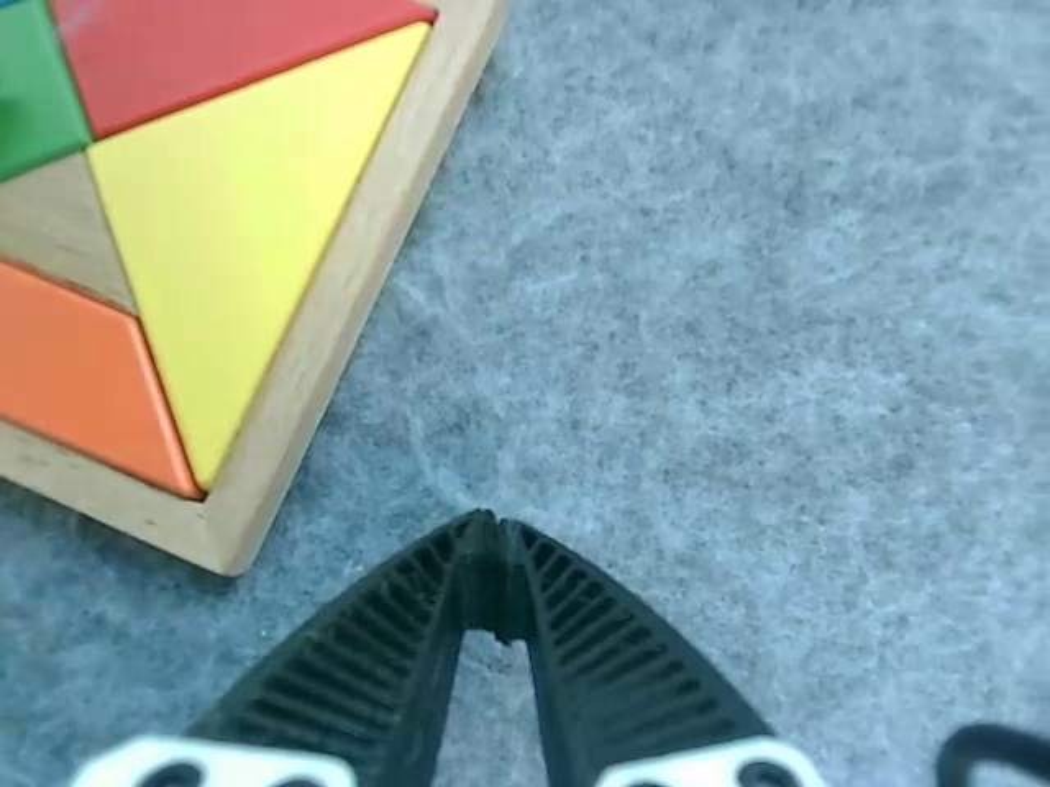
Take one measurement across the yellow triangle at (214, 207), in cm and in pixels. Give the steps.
True size: about 4.7 cm
Edges: (91, 149), (319, 258)
Apparent size = sqrt((319 - 91)^2 + (258 - 149)^2) = 253 px
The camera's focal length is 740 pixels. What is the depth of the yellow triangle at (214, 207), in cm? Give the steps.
Depth = focal length * true size / apparent size = 740 * 4.7 / 253 = 13.7 cm
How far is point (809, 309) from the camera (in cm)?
14.2
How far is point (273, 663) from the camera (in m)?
0.089
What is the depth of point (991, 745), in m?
0.129
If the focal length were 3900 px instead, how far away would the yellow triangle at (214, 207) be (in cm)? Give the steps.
Depth = focal length * true size / apparent size = 3900 * 4.7 / 253 = 72.5 cm
